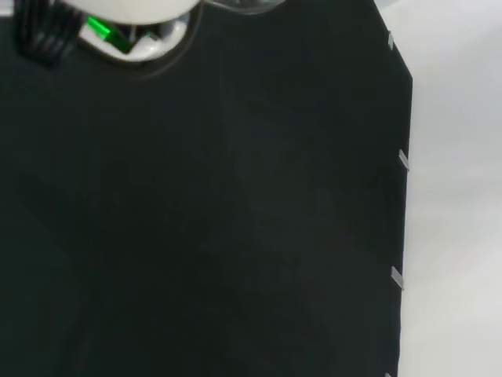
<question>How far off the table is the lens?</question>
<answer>The camera is at 29.2 centimeters.</answer>
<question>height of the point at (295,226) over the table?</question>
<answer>Its height is 0.0 centimeters.</answer>
